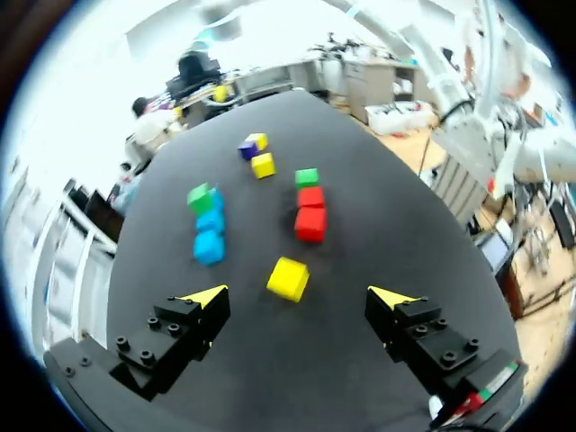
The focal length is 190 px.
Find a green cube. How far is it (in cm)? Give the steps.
Pixel: (307, 177)
Endpoints: (295, 180), (318, 176)
Span in the image = √((318 − 295)² + (180 − 176)²) = 23 px
Physical span ≈ 3.4 cm
Depth = focal length × physical span / span in the image = 190 × 3.4 / 23 = 28.1 cm
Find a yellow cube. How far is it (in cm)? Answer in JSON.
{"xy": [289, 278], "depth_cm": 18.6}
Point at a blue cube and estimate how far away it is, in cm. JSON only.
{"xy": [209, 245], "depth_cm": 23.0}
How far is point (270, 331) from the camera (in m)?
0.181
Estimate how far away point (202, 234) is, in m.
0.245
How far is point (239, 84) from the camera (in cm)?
198.0
